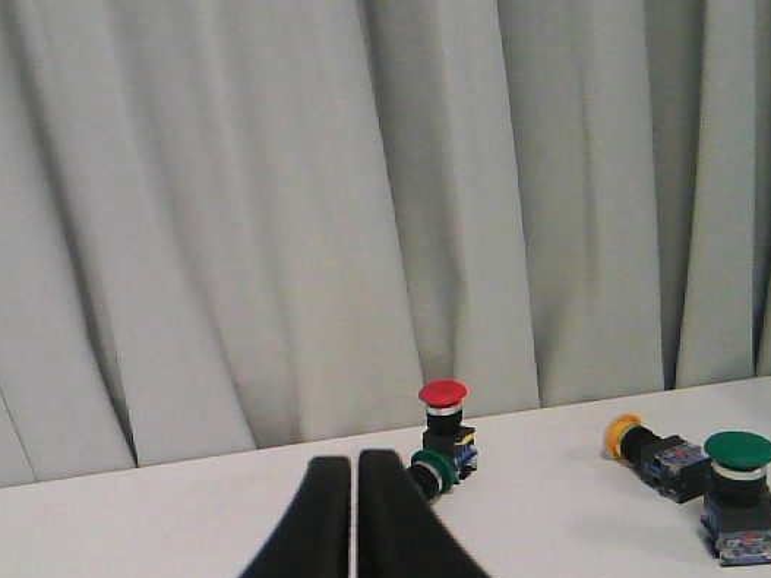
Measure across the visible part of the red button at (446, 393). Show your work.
True size ≈ 3.7 cm
Endpoints: (419, 393), (465, 393)
Apparent size = 465 - 419 = 46 px
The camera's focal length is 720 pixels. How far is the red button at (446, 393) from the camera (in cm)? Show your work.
Distance from the camera = focal length × true size / apparent size = 720 × 3.7 / 46 = 57.9 cm
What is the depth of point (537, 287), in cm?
65.7
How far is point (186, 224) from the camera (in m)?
0.615
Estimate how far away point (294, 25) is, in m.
0.553
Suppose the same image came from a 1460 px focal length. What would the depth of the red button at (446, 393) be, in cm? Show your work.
Distance from the camera = focal length × true size / apparent size = 1460 × 3.7 / 46 = 117.4 cm
